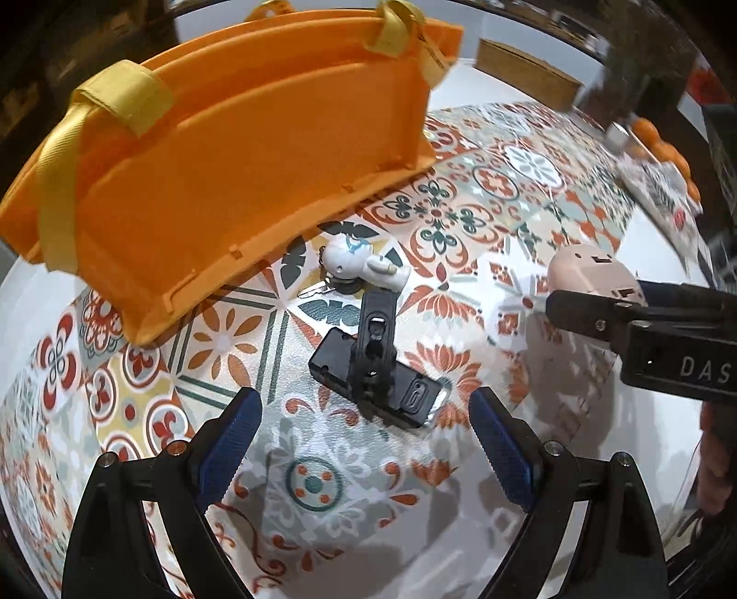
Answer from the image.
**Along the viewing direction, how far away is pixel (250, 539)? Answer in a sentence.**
The camera is separated from pixel (250, 539) by 11.2 cm.

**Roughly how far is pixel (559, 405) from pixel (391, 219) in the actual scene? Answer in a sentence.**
Pixel (559, 405) and pixel (391, 219) sit about 18.3 cm from each other.

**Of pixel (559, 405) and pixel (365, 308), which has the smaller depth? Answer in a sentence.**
Of pixel (365, 308) and pixel (559, 405), the one nearer the lens is pixel (365, 308).

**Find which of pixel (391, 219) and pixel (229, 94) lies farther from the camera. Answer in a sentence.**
Of pixel (391, 219) and pixel (229, 94), the one farther from the camera is pixel (391, 219).

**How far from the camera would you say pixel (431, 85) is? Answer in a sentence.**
From the lens, pixel (431, 85) is about 13.8 cm away.

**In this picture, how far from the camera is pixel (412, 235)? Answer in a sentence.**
Measured from the camera, pixel (412, 235) is 20.2 cm away.

